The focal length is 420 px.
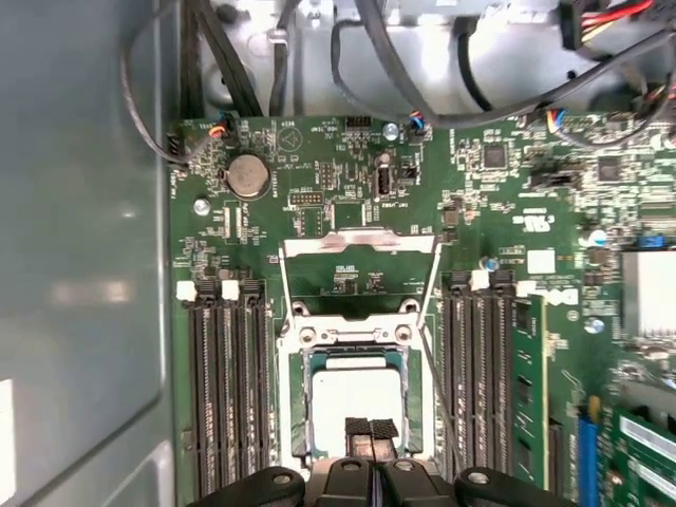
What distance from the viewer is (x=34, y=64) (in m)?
0.118

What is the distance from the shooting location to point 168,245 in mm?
206

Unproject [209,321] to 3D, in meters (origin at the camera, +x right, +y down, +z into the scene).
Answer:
(-0.063, 0.030, 0.204)

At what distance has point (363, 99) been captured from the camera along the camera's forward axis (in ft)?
0.729

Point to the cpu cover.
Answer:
[359,244]

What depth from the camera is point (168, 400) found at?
20.3 centimetres

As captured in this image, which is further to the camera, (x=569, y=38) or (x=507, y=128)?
(x=507, y=128)

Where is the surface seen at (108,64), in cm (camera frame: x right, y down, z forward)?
(-8.7, -7.4, 15.7)

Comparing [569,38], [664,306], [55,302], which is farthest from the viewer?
[664,306]

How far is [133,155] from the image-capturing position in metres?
0.177

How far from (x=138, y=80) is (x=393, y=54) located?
0.112 meters

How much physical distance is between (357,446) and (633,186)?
0.190 meters

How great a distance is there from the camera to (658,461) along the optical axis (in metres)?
0.160

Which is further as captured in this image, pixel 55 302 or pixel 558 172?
pixel 558 172

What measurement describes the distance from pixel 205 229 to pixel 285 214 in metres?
0.041

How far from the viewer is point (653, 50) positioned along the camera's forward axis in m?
0.212

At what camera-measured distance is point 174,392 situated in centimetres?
20.5

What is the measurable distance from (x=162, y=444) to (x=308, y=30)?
22.2 centimetres
